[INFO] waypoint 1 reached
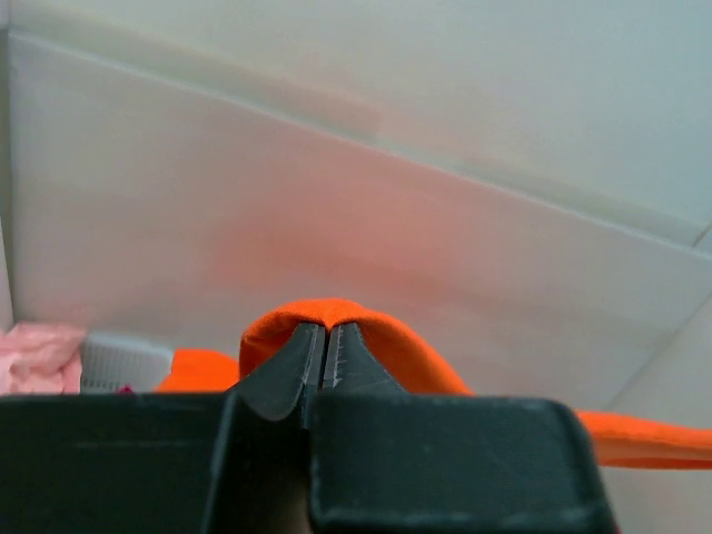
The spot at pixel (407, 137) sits 0.65m from the camera.
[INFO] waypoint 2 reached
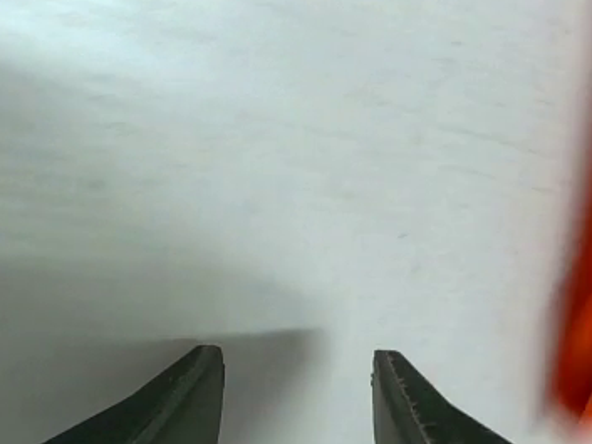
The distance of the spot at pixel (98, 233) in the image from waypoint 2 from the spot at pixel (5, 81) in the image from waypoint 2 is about 0.03m.
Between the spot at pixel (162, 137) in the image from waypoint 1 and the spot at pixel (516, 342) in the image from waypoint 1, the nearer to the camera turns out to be the spot at pixel (162, 137) in the image from waypoint 1.
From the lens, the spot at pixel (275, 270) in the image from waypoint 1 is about 0.72m away.
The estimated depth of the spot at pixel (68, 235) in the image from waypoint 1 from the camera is 0.65m.
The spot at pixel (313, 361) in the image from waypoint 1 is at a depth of 0.10m.
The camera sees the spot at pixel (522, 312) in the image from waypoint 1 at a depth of 0.82m.
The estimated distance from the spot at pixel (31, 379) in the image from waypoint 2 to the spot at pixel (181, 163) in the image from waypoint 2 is 0.05m.
